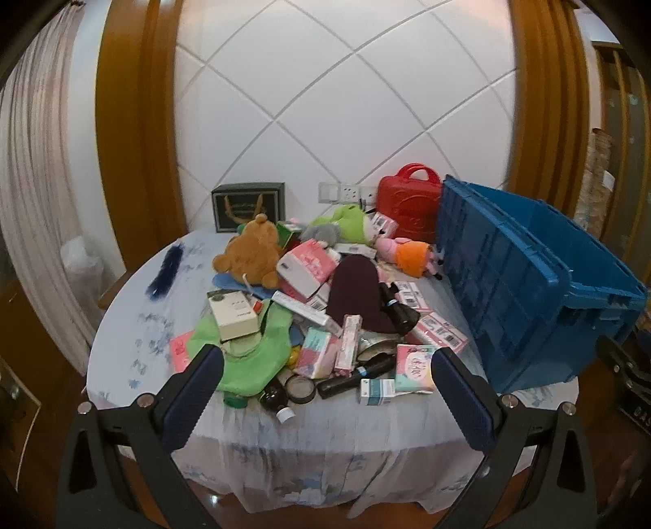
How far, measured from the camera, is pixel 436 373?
0.321 ft

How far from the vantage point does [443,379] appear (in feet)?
0.297

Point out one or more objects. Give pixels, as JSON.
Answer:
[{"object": "round table", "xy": [134, 342]}, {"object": "blue feather", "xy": [167, 272]}, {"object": "dark framed box", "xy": [248, 205]}, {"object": "brown teddy bear", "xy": [250, 254]}, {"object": "green cloth", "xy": [252, 354]}, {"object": "big blue crate", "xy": [520, 285]}]

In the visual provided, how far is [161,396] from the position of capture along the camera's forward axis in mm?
64

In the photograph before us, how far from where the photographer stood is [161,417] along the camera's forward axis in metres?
0.056

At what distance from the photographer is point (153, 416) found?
0.056 meters

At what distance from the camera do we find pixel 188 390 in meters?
0.072

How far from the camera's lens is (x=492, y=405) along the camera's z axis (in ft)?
0.198

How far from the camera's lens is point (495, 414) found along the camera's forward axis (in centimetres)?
5.7
